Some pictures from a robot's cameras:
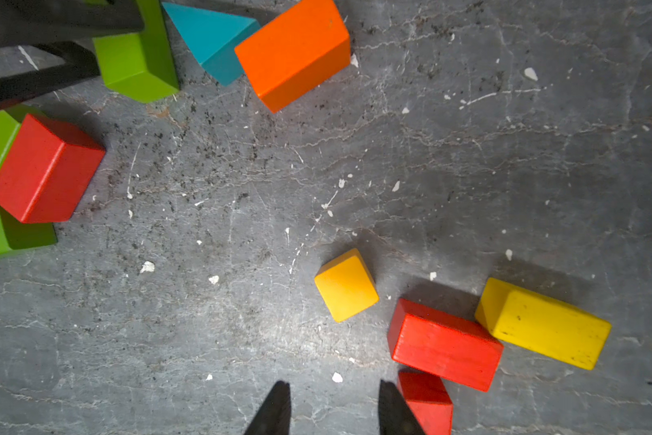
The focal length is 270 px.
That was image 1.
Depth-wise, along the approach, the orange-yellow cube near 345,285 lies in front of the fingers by 7.0 cm.
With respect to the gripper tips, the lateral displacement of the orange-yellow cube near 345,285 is 0.2 cm to the right.
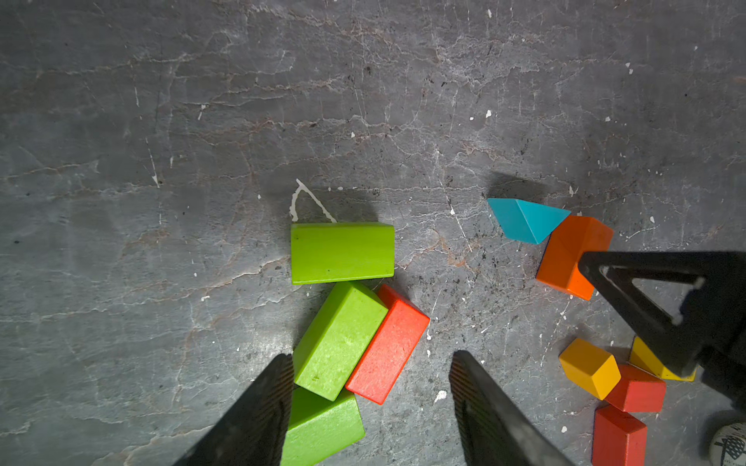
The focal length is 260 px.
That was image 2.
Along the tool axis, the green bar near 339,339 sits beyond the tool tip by 4.6 cm.
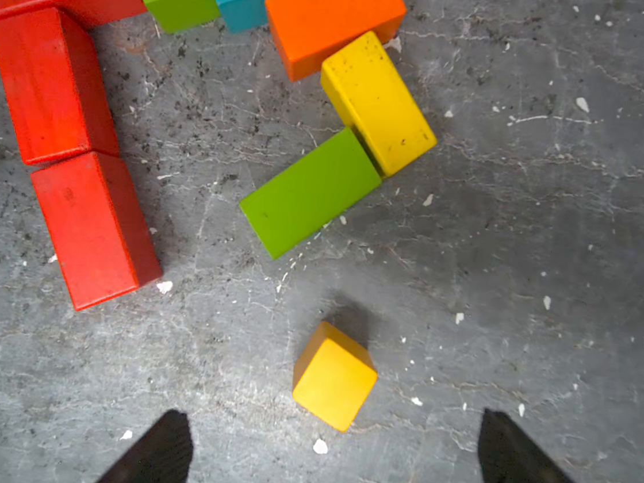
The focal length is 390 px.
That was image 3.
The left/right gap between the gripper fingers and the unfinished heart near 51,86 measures 12.8 cm to the left.
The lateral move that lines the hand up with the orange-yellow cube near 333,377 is 0.6 cm to the left.
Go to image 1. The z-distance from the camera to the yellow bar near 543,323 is 15.5 cm.
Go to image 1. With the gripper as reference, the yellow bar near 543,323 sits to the right.
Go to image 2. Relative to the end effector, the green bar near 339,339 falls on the left.
